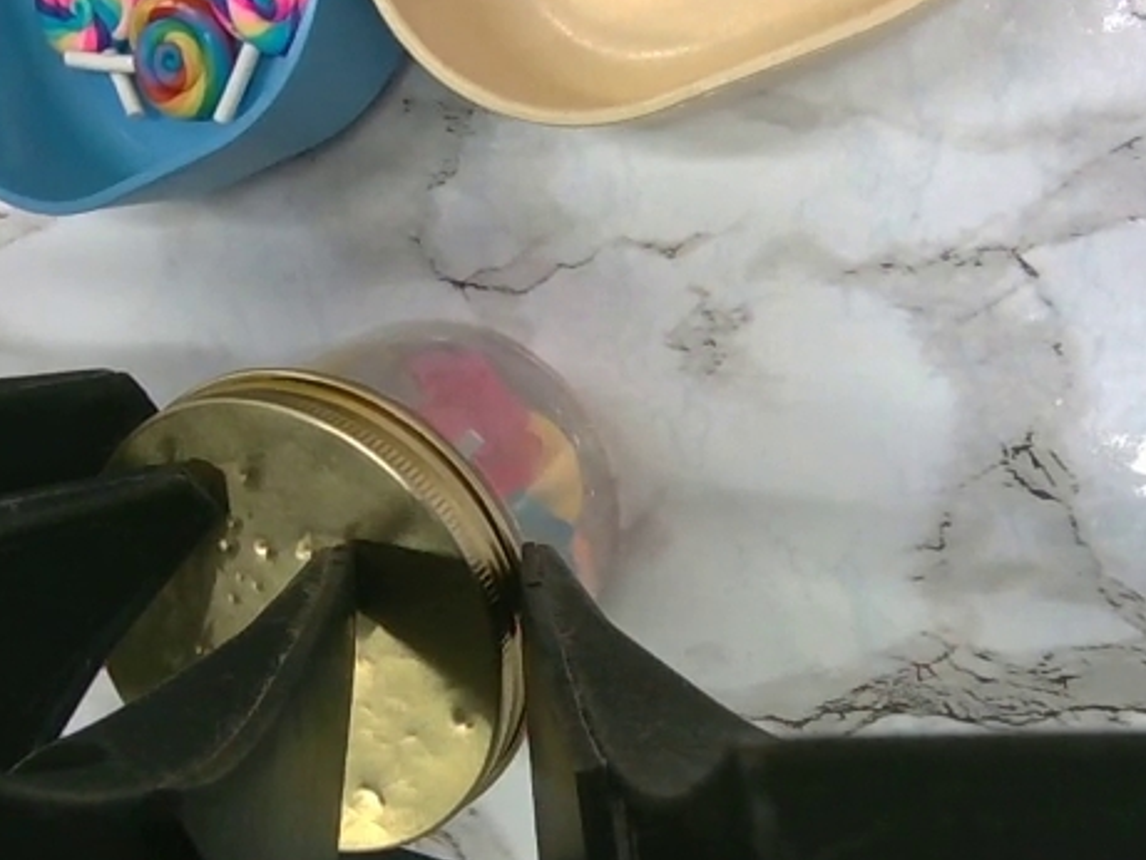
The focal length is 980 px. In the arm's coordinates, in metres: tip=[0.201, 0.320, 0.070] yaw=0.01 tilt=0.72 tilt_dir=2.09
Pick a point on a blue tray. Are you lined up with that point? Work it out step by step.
Blue tray: pixel (31, 128)
Spot straight below the gripper: (441, 574)
Offset right in the picture ≈ -0.112 m
Offset up in the picture ≈ 0.071 m
Picture right, in the arm's axes = (cos(yaw), sin(yaw)) = (cos(0.01), sin(0.01)) = (1.000, 0.010)
Picture up, in the arm's axes = (-sin(yaw), cos(yaw)) = (-0.010, 1.000)
Move = offset right * picture right + offset up * picture up = -0.112 * (1.000, 0.010) + 0.071 * (-0.010, 1.000) = (-0.113, 0.070) m
Target = tip + move = (0.201, 0.320) + (-0.113, 0.070) = (0.088, 0.390) m
Distance to move = sqrt((-0.113)^2 + 0.070^2) = 0.133 m
Lined up (within 0.02 m)? 0.133 >= 0.02, so no
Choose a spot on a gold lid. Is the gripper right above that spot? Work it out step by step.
Gold lid: pixel (329, 466)
Spot straight below the gripper: (441, 574)
Offset right in the picture ≈ -0.015 m
Offset up in the picture ≈ 0.018 m
Picture right, in the arm's axes = (cos(yaw), sin(yaw)) = (cos(0.01), sin(0.01)) = (1.000, 0.010)
Picture up, in the arm's axes = (-sin(yaw), cos(yaw)) = (-0.010, 1.000)
Move = offset right * picture right + offset up * picture up = -0.015 * (1.000, 0.010) + 0.018 * (-0.010, 1.000) = (-0.015, 0.018) m
Target = tip + move = (0.201, 0.320) + (-0.015, 0.018) = (0.186, 0.338) m
Distance to move = sqrt((-0.015)^2 + 0.018^2) = 0.023 m
Lined up (within 0.02 m)? 0.023 >= 0.02, so no
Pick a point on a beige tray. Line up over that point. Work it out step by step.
Beige tray: pixel (605, 11)
Spot straight below the gripper: (441, 574)
Offset right in the picture ≈ 0.009 m
Offset up in the picture ≈ 0.088 m
Picture right, in the arm's axes = (cos(yaw), sin(yaw)) = (cos(0.01), sin(0.01)) = (1.000, 0.010)
Picture up, in the arm's axes = (-sin(yaw), cos(yaw)) = (-0.010, 1.000)
Move = offset right * picture right + offset up * picture up = 0.009 * (1.000, 0.010) + 0.088 * (-0.010, 1.000) = (0.008, 0.088) m
Target = tip + move = (0.201, 0.320) + (0.008, 0.088) = (0.209, 0.408) m
Distance to move = sqrt(0.008^2 + 0.088^2) = 0.088 m
Lined up before moving (within 0.02 m)? 0.088 >= 0.02, so no
